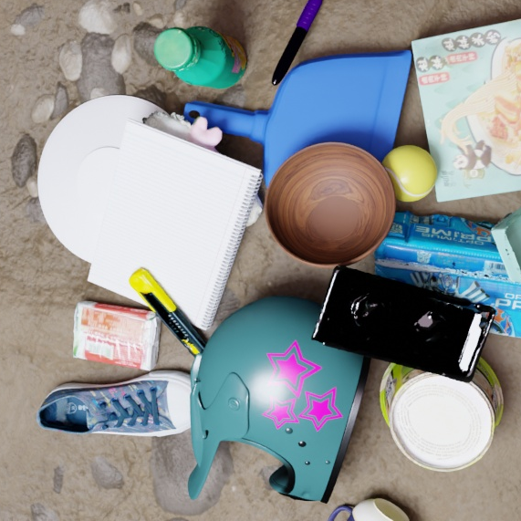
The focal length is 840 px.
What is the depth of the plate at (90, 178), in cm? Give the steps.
Edges: (136, 96), (66, 248)
Real span across the view ≈ 21.9 cm
Span in pixels = √((136 - 66)² + (248 - 96)²) = 167 px
Distance from the camera = focal length · real span / span in pixels = 840 · 21.9 / 167 = 110.2 cm
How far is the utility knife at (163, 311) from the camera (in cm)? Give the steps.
Edges: (133, 272), (203, 350)
Real span across the view ≈ 13.7 cm
Span in pixels = √((203 - 133)² + (350 - 272)²) = 105 px
Distance from the camera = focal length · real span / span in pixels = 840 · 13.7 / 105 = 109.6 cm
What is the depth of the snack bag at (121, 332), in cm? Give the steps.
Edges: (73, 328), (159, 342)
Real span across the view ≈ 11.6 cm
Span in pixels = √((159 - 73)² + (342 - 328)²) = 87 px
Distance from the camera = focal length · real span / span in pixels = 840 · 11.6 / 87 = 112.0 cm
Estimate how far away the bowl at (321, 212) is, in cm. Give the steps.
Edges: (263, 204), (395, 204)
Real span across the view ≈ 15.2 cm
Span in pixels = 395 - 263 = 132 px
Distance from the camera = focal length · real span / span in pixels = 840 · 15.2 / 132 = 96.7 cm
